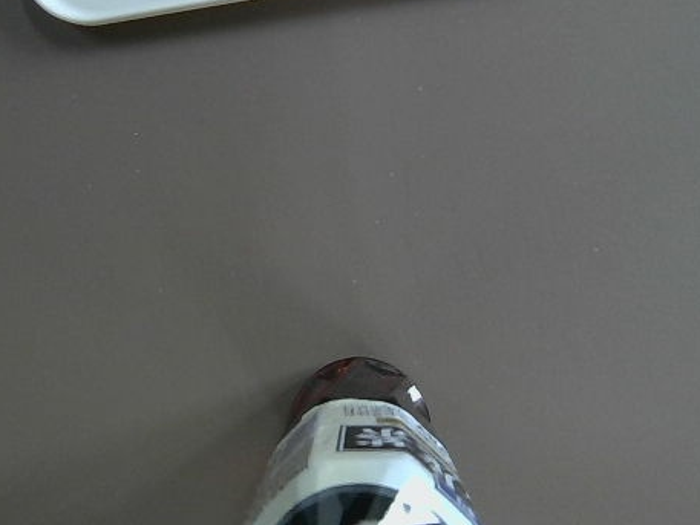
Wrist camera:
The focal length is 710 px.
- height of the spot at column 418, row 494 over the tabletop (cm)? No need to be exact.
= 17
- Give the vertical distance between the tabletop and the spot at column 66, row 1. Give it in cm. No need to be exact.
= 0
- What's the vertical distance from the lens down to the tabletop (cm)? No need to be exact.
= 34
